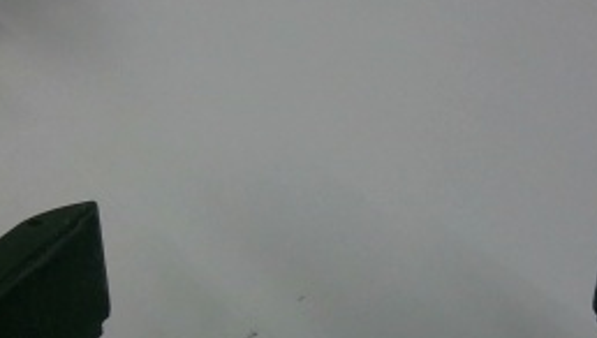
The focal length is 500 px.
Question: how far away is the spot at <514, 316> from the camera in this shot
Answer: roughly 14.8 cm

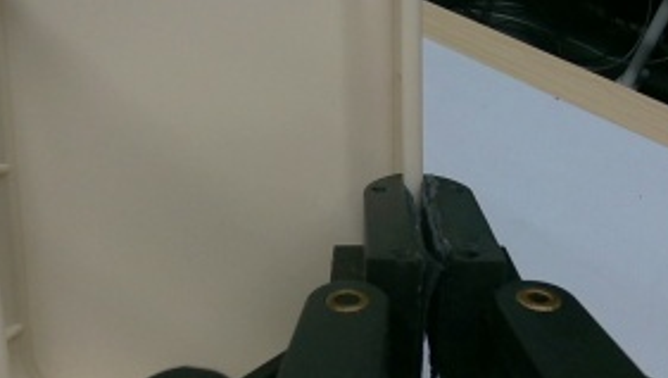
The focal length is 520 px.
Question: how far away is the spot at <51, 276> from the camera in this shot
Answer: roughly 11.6 cm

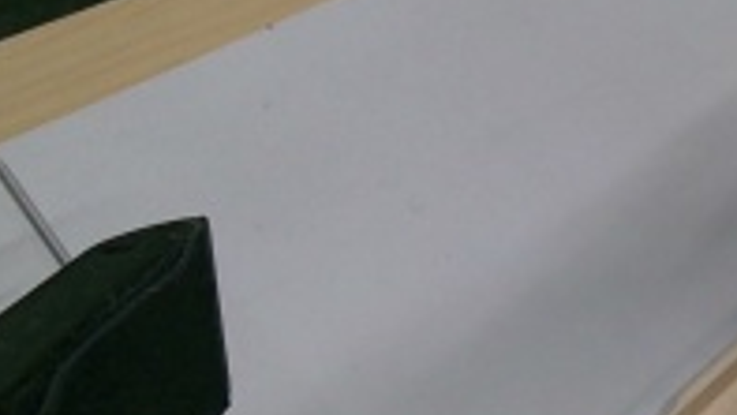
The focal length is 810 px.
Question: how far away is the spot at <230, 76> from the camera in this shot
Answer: roughly 40.5 cm

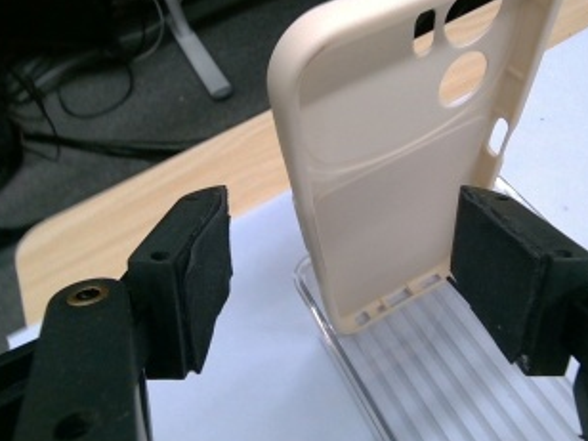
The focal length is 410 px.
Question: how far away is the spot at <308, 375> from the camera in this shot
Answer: roughly 20.8 cm

